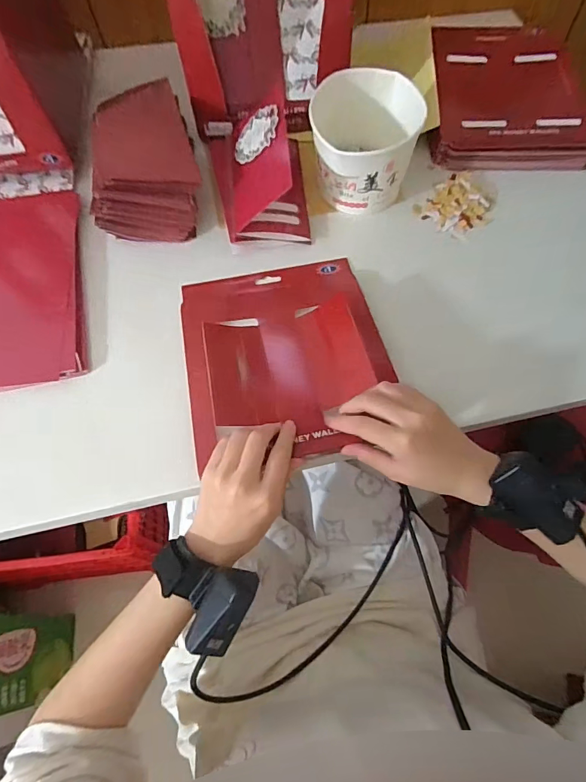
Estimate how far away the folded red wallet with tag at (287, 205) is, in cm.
49.6
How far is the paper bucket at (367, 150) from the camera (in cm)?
49.6
